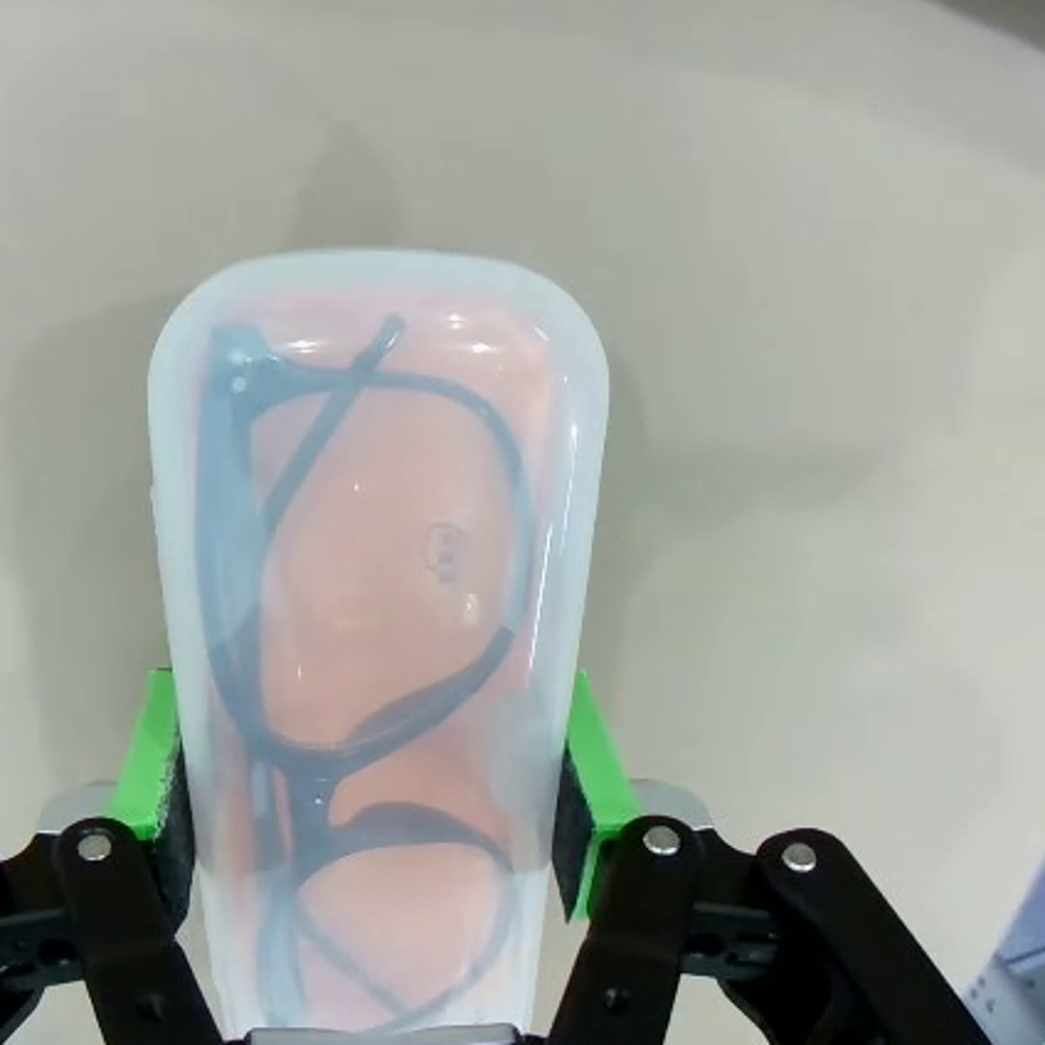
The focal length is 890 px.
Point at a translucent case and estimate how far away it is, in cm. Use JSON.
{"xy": [375, 425], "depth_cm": 11.1}
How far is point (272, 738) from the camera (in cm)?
11.8
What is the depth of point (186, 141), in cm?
14.4
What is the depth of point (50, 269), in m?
0.148
